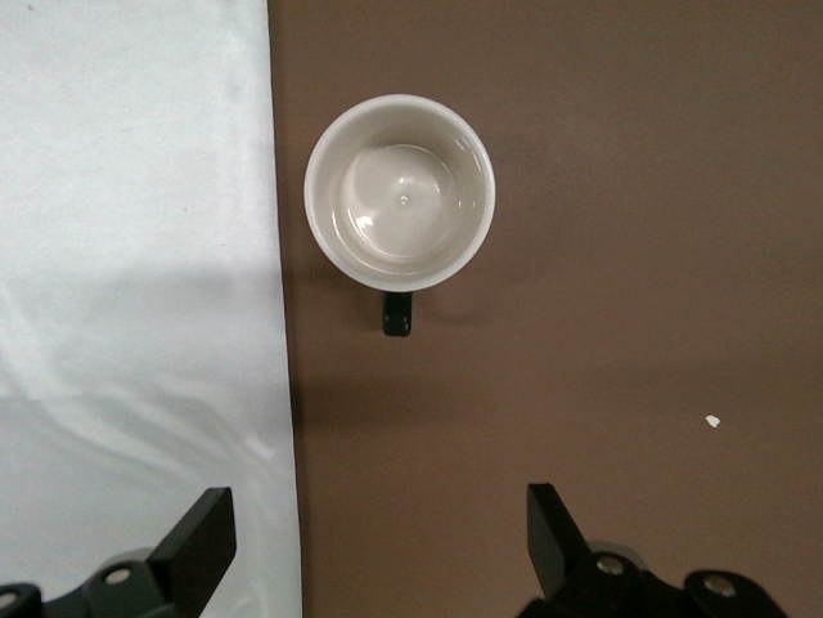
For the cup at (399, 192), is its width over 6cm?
yep
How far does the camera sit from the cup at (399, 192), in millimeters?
329
